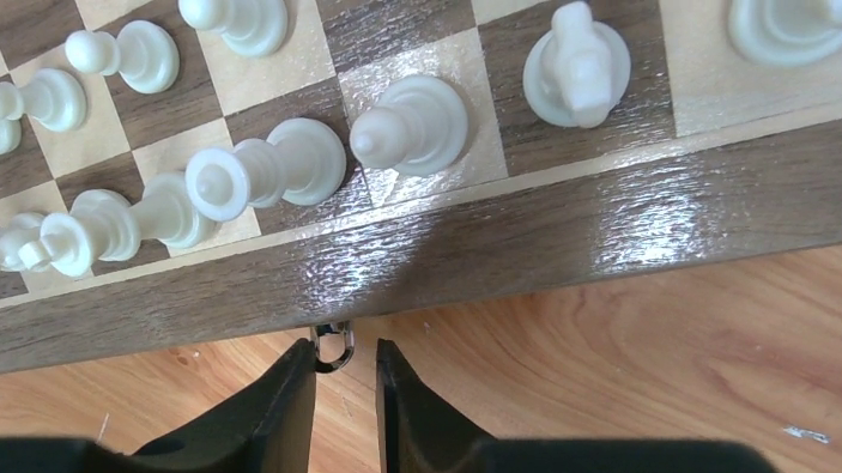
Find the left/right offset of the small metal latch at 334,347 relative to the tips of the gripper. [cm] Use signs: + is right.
-0.4
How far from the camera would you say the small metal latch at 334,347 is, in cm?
16.1
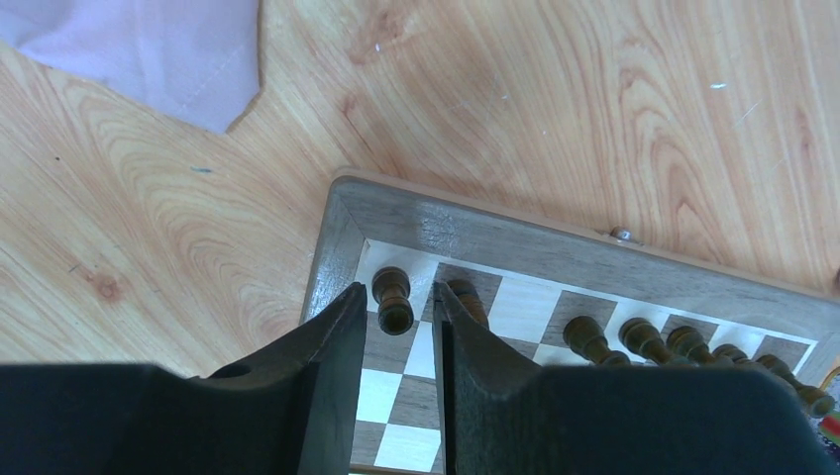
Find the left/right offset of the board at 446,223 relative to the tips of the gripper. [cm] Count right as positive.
+1.8
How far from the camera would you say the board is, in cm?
18.0
